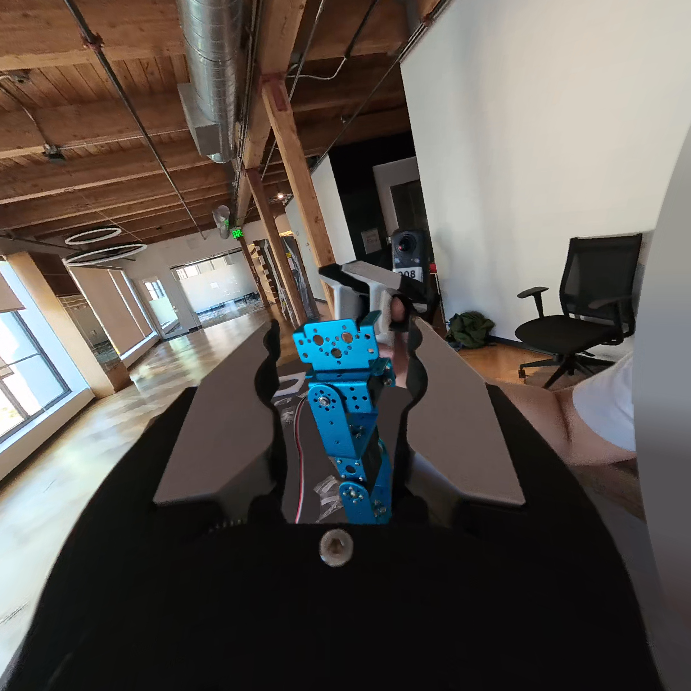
(1) Tell me which of the dark tabletop located at (295,467) and the black office chair located at (572,321) sits nearer to the lens.
Solution: The dark tabletop.
(2) Tell me which of the spot at pixel (31,579) and the green bag located at (469,329) sits nearer to the lens.
Solution: The spot at pixel (31,579).
(3) Tell me which of the spot at pixel (40,289) and the spot at pixel (394,29) sits nearer to the lens.
Solution: The spot at pixel (394,29).
(4) Tell me which of the spot at pixel (486,177) and the spot at pixel (274,244) sits nearer to the lens.
Solution: The spot at pixel (486,177).
